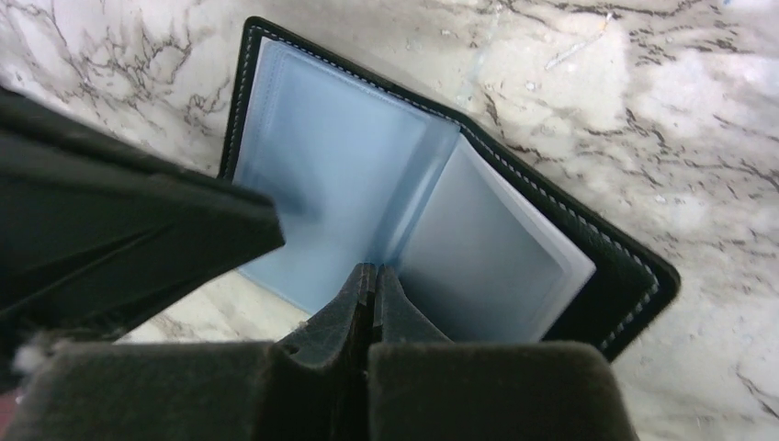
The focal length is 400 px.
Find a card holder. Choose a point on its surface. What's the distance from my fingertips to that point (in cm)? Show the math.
Where the fingertips would meet: pixel (377, 273), depth ~ 14.9 cm
Card holder: pixel (355, 197), depth ~ 14.7 cm
Ahead = object depth - fingertip depth = 14.7 - 14.9 = -0.2 cm
Right of the fingertips ~ -0.8 cm
Down from the fingertips ~ -2.8 cm
Straight-line distance = sqrt(ahead**2 + right**2 + down**2) = sqrt((-0.2)**2 + (-0.8)**2 + (-2.8)**2) = 2.9 cm
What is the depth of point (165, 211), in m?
0.109
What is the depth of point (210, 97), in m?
0.172
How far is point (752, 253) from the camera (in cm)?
10.7
